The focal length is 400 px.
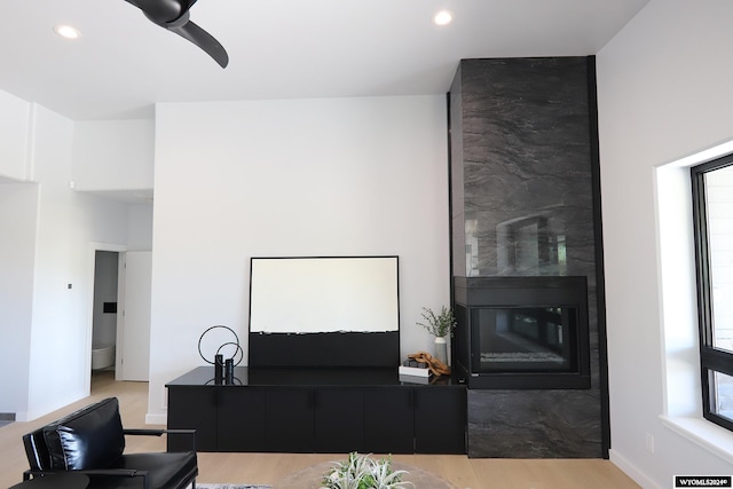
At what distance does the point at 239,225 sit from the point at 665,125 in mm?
3585

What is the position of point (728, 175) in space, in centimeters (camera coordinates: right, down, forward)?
(216, -41, 237)

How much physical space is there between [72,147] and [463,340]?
191 inches

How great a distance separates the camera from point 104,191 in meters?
4.67

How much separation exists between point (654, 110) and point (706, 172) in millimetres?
506

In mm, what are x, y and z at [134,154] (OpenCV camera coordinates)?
(-2648, -1033, 4543)

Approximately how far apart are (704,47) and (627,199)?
1050mm

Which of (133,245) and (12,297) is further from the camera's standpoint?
(133,245)

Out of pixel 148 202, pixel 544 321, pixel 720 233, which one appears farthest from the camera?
pixel 148 202

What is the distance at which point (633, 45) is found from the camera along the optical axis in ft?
9.27

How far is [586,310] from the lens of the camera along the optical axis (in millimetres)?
3230

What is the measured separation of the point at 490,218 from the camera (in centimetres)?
329

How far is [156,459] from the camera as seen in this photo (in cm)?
232

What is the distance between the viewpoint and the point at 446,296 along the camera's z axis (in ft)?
12.8

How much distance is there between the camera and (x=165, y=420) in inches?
156

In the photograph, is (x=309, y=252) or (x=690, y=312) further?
(x=309, y=252)

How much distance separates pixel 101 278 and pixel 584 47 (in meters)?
6.92

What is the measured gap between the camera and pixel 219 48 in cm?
211

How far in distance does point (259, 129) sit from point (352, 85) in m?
1.07

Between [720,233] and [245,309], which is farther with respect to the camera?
[245,309]

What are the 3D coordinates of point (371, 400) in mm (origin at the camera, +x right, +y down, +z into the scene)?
(43, 1296, 3311)

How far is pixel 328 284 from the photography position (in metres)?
3.92

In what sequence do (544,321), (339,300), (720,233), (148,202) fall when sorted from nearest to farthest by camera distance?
(720,233), (544,321), (339,300), (148,202)
